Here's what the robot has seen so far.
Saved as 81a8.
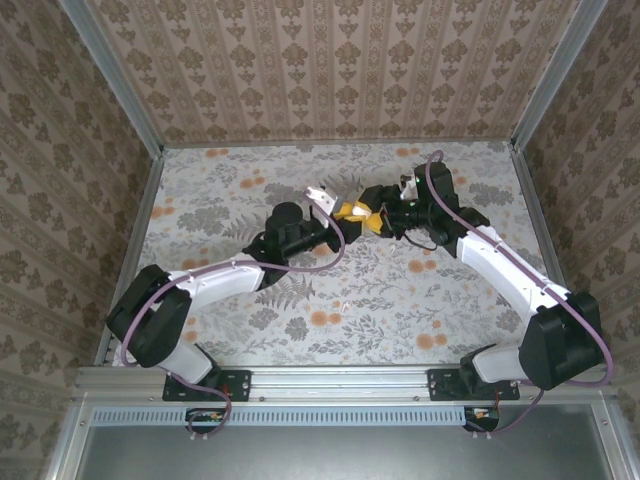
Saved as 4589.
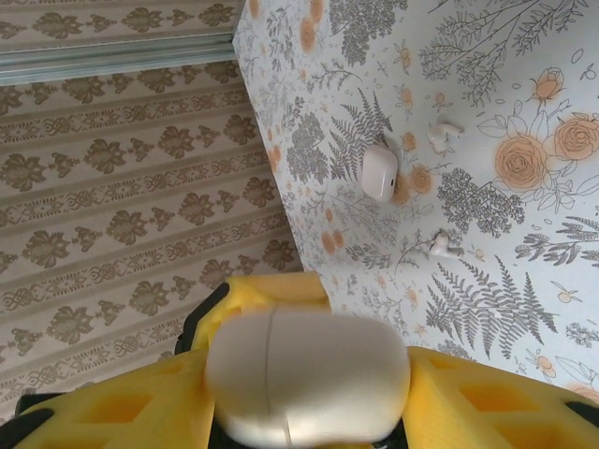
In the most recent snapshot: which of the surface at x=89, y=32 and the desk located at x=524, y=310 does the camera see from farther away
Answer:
surface at x=89, y=32
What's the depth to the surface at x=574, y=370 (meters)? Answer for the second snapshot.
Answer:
0.274
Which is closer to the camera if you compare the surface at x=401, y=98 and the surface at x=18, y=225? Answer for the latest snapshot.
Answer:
surface at x=401, y=98
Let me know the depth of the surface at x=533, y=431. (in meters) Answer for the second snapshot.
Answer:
0.058
